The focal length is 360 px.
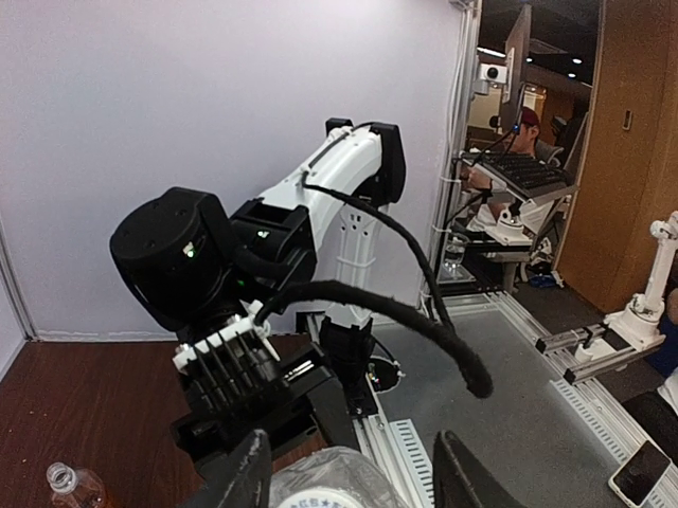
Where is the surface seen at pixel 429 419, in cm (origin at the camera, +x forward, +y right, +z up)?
(56.4, 13.8, -26.6)

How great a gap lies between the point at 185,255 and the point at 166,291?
2.5cm

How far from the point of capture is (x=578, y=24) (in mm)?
2784

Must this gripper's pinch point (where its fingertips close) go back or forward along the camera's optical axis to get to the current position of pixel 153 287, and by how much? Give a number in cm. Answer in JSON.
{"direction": "forward", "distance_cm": 8.6}

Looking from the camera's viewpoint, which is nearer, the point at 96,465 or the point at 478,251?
the point at 96,465

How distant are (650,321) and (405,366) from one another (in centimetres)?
67.2

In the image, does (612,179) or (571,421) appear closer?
(571,421)

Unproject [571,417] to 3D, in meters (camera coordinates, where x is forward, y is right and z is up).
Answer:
(0.552, 0.427, -0.293)

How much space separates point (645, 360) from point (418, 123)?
2328 mm

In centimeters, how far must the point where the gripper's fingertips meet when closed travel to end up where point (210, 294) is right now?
14.4

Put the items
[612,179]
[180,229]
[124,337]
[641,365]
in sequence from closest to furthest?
[180,229] < [124,337] < [641,365] < [612,179]

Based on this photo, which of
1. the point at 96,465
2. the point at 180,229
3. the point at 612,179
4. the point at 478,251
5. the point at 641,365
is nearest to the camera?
the point at 180,229

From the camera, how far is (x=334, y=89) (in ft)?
1.993

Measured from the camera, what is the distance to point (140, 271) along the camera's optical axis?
169 millimetres

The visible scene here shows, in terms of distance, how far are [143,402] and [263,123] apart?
55.2 cm

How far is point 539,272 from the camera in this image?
272.0 cm

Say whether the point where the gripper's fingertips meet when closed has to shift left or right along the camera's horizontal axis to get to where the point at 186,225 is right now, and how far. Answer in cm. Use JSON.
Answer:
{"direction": "left", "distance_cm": 8.9}

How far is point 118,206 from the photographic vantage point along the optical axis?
60.5 centimetres

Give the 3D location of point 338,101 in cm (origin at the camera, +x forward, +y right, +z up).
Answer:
(61.8, -2.0, 30.6)

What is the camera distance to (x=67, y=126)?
1.667 ft

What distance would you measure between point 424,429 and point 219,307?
0.460 meters

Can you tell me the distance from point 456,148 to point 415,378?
468mm

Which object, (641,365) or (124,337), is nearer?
(124,337)

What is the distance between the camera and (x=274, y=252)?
0.865ft

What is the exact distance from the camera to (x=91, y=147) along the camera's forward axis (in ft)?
1.777

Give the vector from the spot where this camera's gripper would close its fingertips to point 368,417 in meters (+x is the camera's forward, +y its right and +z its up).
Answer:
(0.472, 0.031, -0.204)

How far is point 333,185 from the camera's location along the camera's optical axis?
1.134 feet
